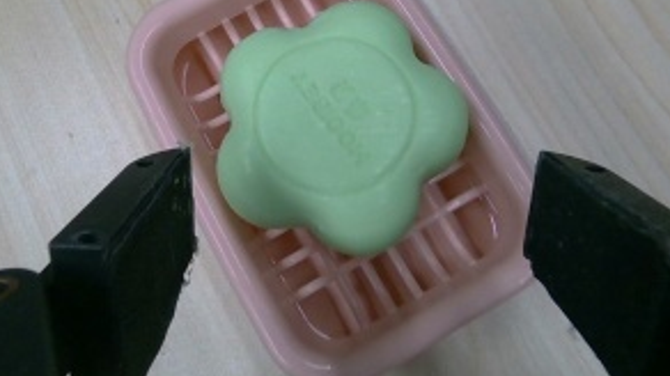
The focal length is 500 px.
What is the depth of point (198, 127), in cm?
14.5
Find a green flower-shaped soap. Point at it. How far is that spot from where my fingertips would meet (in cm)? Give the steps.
Where the fingertips would meet: pixel (350, 170), depth ≈ 11.2 cm
Green flower-shaped soap: pixel (347, 113), depth ≈ 11.8 cm
Forward = object depth - fingertip depth = 11.8 - 11.2 = 0.6 cm
Right of the fingertips ≈ 0.0 cm
Down from the fingertips ≈ -1.3 cm
Distance = sqrt(forward^2 + right^2 + down^2) = sqrt(0.6^2 + 0.0^2 + (-1.3)^2) = 1.4 cm
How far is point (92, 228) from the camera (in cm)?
6.7
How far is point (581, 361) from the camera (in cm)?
15.3
